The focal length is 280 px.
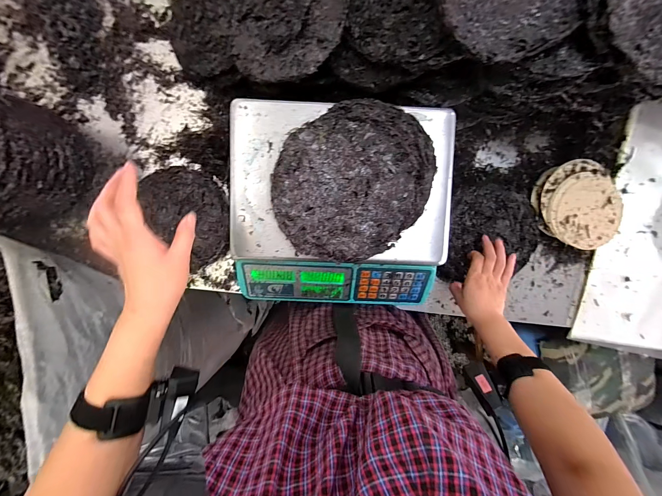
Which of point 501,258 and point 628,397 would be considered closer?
point 501,258

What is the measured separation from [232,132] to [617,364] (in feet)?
3.812

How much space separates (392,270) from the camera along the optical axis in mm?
457

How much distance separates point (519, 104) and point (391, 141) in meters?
0.311

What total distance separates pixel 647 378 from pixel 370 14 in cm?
121.3

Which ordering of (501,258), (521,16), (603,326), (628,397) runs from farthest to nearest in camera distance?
(628,397) → (603,326) → (501,258) → (521,16)

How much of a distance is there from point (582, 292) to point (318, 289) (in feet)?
1.942

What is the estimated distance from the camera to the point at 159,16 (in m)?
0.547

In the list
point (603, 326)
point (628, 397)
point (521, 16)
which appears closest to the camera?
point (521, 16)

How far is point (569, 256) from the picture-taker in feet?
1.977

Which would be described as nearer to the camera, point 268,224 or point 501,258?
point 268,224

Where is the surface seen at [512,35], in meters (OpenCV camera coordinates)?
(0.240, -0.282, 0.372)

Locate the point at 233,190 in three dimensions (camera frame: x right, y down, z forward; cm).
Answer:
(-14.4, -8.5, 41.3)

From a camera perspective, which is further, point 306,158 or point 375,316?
point 375,316

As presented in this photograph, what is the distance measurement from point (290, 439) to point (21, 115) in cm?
61.6

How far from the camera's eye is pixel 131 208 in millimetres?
277

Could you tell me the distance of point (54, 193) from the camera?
0.499 meters

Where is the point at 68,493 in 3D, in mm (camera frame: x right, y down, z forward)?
(-218, 204, 233)

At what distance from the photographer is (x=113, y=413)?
0.255 m

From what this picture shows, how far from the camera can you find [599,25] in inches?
13.87

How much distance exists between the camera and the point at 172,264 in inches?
11.48

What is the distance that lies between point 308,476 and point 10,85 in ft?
2.802

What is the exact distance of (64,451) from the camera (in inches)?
9.65
